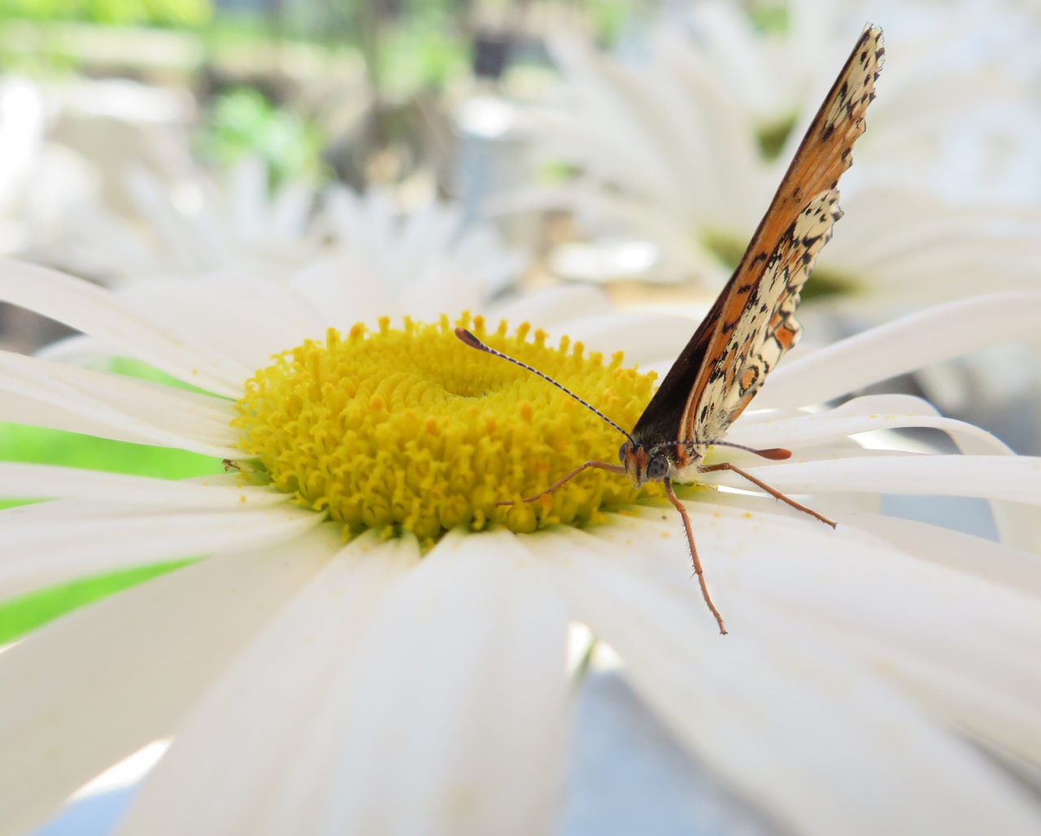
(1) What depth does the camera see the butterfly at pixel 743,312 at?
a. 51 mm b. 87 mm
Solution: a. 51 mm
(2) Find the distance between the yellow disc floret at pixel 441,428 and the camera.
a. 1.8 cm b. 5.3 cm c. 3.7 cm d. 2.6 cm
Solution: b. 5.3 cm
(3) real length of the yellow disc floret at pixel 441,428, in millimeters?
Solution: 19 mm.
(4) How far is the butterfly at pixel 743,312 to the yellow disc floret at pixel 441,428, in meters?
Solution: 0.015 m.
